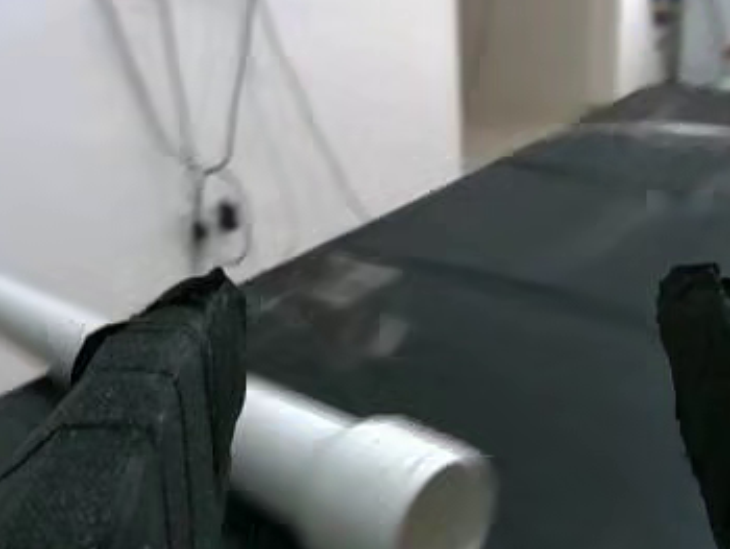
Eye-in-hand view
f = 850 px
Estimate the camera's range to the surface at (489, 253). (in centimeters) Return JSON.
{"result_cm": 48.2}
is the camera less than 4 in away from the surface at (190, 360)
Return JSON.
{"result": true}
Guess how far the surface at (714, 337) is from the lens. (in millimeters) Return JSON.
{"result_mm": 89}
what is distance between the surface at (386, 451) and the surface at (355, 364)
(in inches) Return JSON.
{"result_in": 4.9}
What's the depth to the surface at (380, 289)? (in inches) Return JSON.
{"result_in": 17.5}
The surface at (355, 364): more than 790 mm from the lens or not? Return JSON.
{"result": false}
